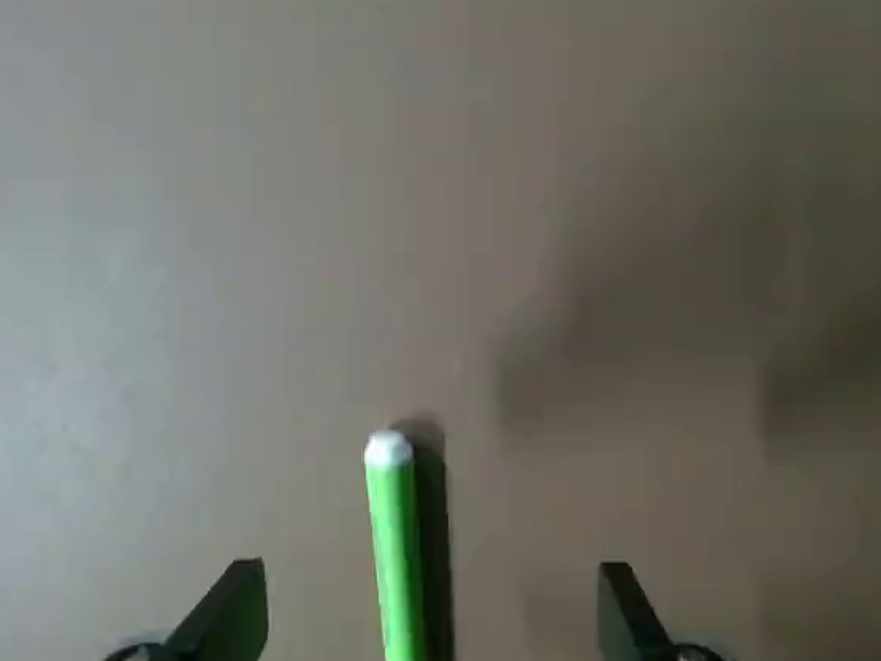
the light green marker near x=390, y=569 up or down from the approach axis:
down
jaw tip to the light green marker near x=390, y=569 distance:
50 mm
